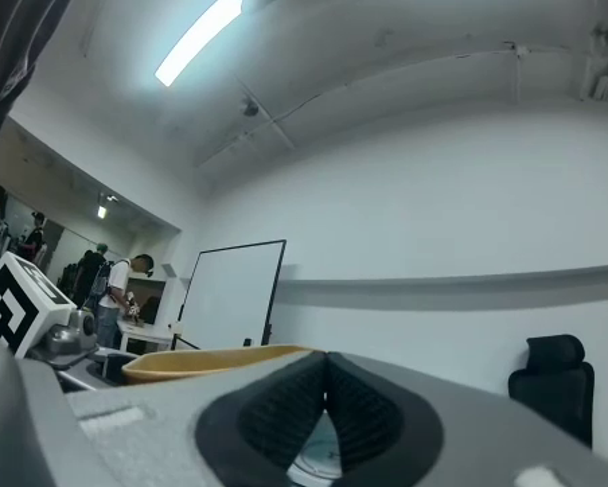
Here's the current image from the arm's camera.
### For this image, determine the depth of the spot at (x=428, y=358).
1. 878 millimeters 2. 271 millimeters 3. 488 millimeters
1

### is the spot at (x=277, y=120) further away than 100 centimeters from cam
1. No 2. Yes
2

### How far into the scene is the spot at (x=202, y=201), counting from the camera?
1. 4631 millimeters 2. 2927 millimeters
2

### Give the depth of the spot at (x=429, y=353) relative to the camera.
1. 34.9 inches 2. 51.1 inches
1

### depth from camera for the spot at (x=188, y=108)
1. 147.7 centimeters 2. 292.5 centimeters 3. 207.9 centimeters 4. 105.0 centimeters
3

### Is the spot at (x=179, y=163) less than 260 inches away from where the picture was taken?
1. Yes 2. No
1

